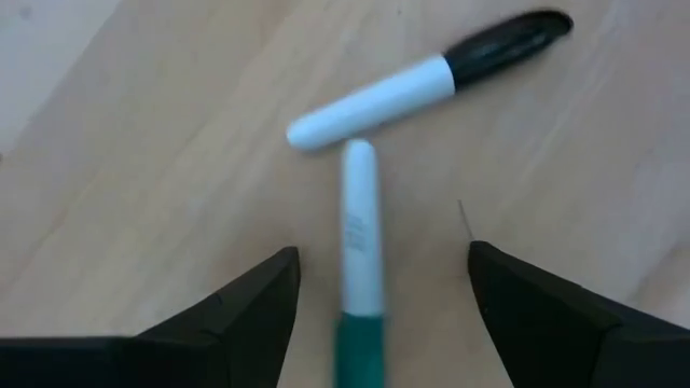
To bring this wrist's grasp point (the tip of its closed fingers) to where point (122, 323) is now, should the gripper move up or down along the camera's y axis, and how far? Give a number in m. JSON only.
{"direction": "down", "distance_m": 0.019}

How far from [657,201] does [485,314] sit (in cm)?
5.1

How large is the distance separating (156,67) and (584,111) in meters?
0.111

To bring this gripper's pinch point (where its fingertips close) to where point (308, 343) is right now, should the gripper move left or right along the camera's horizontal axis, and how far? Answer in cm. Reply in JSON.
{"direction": "left", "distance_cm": 2.1}

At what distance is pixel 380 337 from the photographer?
3.61 inches

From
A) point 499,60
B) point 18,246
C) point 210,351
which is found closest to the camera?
point 210,351

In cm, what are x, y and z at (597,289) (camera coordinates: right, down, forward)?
(6.6, 2.4, 9.1)

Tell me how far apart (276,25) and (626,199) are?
0.099 metres

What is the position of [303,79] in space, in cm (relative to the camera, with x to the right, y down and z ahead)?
(-1.1, -3.1, 9.0)

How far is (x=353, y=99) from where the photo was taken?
0.284 ft

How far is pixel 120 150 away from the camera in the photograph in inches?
3.79

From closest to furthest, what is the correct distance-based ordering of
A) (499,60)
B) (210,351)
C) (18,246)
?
1. (210,351)
2. (499,60)
3. (18,246)

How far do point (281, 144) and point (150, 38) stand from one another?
4.5 cm

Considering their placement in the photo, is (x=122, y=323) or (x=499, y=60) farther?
(x=122, y=323)

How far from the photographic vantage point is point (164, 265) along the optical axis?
99mm

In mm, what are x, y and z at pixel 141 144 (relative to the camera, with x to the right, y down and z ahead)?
(-57, -14, 96)

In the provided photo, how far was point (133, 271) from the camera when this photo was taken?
3.96 inches

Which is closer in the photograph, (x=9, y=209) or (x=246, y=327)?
(x=246, y=327)

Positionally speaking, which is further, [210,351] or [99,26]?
[99,26]

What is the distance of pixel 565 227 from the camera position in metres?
0.089

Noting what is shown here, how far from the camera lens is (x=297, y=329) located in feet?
0.324

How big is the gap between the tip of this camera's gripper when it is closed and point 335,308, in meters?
0.022

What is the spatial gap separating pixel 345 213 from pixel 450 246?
0.095 feet

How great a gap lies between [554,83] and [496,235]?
0.132 feet

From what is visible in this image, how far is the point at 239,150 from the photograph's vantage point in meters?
0.094

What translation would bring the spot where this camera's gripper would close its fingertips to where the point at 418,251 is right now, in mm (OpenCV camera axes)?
(9, -5, -16)

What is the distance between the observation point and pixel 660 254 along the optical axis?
88mm
